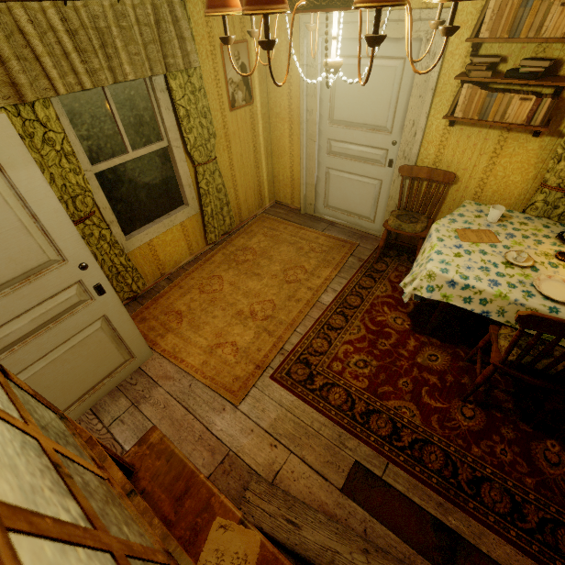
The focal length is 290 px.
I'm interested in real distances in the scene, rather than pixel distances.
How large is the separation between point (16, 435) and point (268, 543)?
3.44 feet

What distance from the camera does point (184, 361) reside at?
2787 millimetres

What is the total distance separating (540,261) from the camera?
7.56 feet

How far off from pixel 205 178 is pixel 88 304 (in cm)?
198

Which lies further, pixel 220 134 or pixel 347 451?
pixel 220 134

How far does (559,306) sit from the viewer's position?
198 cm

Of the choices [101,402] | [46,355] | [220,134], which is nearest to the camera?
[46,355]

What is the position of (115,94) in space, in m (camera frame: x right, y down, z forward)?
(-1.48, -1.65, 2.57)

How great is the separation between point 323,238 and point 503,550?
3.31 meters

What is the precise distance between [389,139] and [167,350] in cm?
332

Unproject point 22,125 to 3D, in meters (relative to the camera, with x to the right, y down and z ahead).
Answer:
(-1.80, -1.09, 2.01)

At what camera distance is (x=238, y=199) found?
4202 millimetres

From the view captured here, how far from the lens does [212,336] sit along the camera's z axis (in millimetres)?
2991

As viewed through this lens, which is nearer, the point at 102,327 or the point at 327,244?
the point at 102,327

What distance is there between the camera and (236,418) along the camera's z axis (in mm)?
2400

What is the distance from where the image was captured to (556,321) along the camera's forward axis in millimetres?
1613

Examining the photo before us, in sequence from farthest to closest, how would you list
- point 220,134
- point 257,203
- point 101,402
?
point 257,203 → point 220,134 → point 101,402

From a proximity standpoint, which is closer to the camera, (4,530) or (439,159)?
(4,530)

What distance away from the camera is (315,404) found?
8.01 ft

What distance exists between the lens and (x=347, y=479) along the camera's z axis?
2.08 metres

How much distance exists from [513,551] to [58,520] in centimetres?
253

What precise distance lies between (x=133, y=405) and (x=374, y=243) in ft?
11.0

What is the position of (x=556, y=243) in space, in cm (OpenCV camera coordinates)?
(229, -33, 246)
